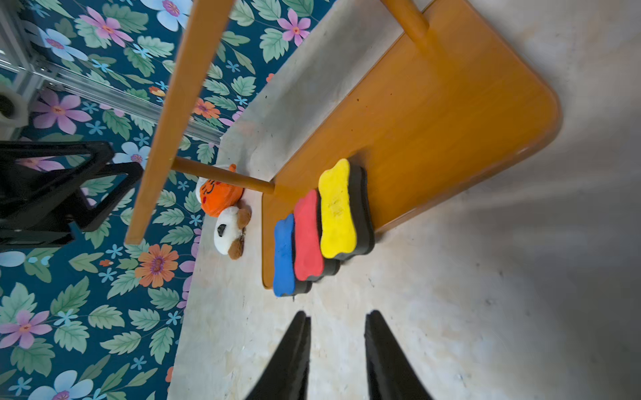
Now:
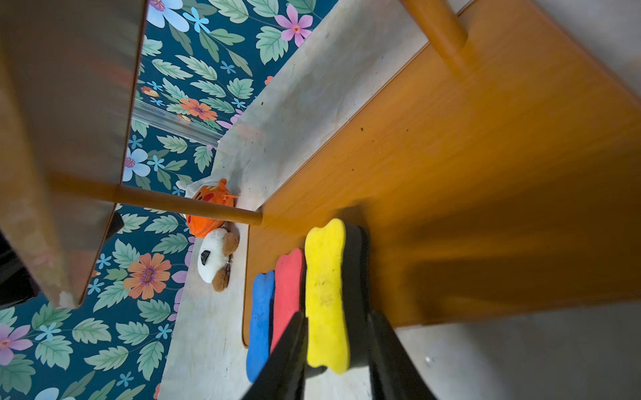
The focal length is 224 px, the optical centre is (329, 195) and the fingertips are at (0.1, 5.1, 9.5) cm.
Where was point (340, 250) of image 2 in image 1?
[346, 177]
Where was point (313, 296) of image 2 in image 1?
[327, 213]
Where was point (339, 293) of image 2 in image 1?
[348, 204]
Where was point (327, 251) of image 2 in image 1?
[336, 181]
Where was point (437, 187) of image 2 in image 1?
[411, 126]
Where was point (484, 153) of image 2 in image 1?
[440, 98]
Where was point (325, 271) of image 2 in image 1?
[335, 194]
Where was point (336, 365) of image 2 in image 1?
[347, 247]
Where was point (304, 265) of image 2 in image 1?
[319, 197]
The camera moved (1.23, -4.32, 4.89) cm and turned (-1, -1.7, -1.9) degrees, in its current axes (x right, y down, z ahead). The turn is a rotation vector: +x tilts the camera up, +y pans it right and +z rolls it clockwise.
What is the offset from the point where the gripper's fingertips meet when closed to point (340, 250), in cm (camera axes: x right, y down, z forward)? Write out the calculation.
Match in image 1: (346, 177)
Lens distortion: small
Without the rotation = (346, 177) rotated by (1, 1.7, 1.9) degrees = (353, 174)
Parallax in y = 174 - 250 = -76 px
Pixels from centre = 174 - 195 = -21 px
Depth = (focal length × move down - pixels from centre × move ahead) / parallax = (224 × (-4.32) - (-21) × 4.89) / (-76) = (-967.68 - (-102.69)) / (-76) = -864.99 / (-76) = 11.4 cm
Right of the camera ≈ 0.6 cm
Down from the camera ≈ 2.6 cm
Offset = (right, down, depth) - fingertips = (0.6, 2.6, 11.4) - (0.1, 5.1, 9.5) = (0.5, -2.5, 1.9) cm
Between the fingers? no
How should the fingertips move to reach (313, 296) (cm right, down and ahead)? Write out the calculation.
Match in image 1: (327, 213)
Lens distortion: small
Without the rotation = (327, 213) rotated by (1, 1.7, 1.9) degrees = (333, 209)
Parallax in y = 209 - 296 = -87 px
Pixels from centre = 209 - 195 = 14 px
Depth = (focal length × move down - pixels from centre × move ahead) / parallax = (224 × (-4.32) - 14 × 4.89) / (-87) = (-967.68 - 68.46) / (-87) = -1036.14 / (-87) = 11.9 cm
Right of the camera ≈ -0.9 cm
Down from the camera ≈ 5.1 cm
Offset = (right, down, depth) - fingertips = (-0.9, 5.1, 11.9) - (0.1, 5.1, 9.5) = (-1.0, 0.0, 2.4) cm
Between the fingers? no
